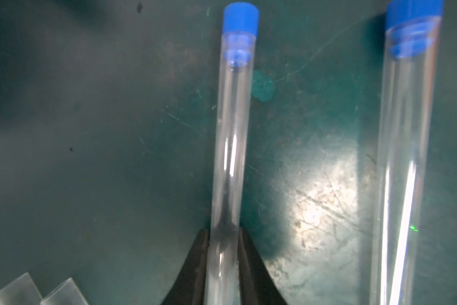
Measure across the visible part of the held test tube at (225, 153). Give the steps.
Real size: about 1.5 cm
Edges: (214, 153), (245, 155)
Size in pixels = sqrt((245 - 214)^2 + (155 - 153)^2) = 31 px
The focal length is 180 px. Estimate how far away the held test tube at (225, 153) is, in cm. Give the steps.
Depth = focal length * real size / size in pixels = 180 * 1.5 / 31 = 8.7 cm
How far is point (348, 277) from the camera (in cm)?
8.7
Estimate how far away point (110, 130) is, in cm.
9.4
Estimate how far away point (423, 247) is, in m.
0.081
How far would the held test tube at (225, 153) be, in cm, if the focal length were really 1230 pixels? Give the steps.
Depth = focal length * real size / size in pixels = 1230 * 1.5 / 31 = 59.5 cm
